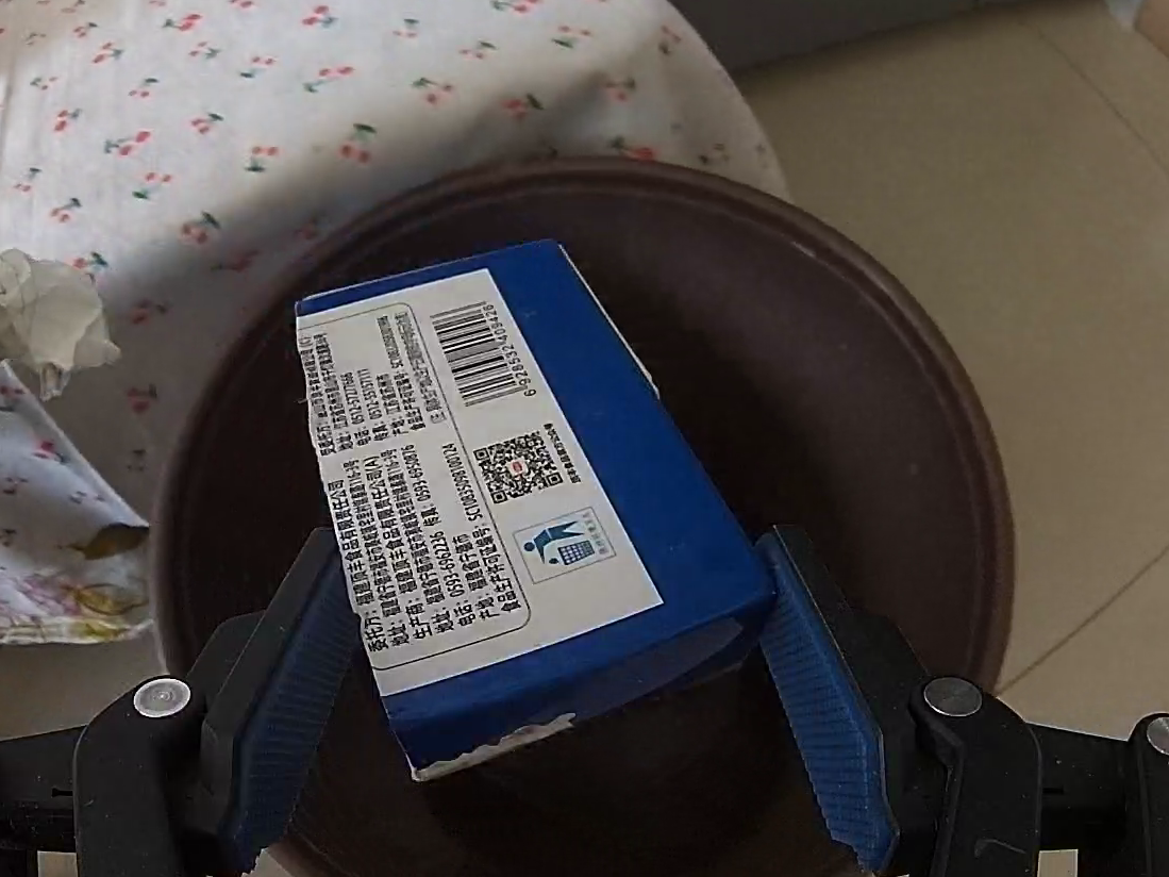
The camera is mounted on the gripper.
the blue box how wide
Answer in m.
0.045
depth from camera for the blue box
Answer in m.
0.088
